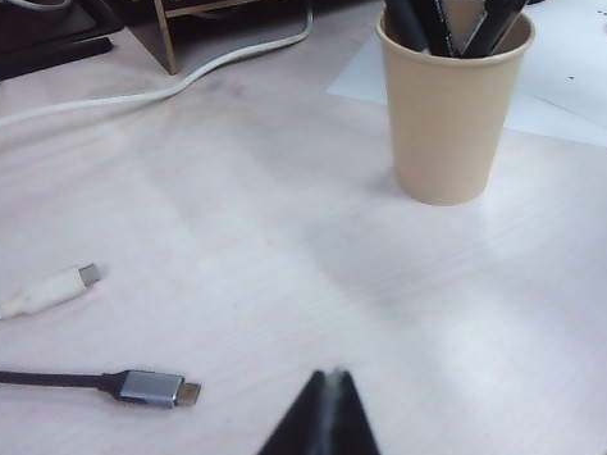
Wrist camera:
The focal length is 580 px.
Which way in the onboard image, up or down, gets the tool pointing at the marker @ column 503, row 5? up
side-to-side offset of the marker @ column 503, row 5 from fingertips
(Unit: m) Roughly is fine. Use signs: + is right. +0.05
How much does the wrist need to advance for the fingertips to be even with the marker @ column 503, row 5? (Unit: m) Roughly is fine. 0.18
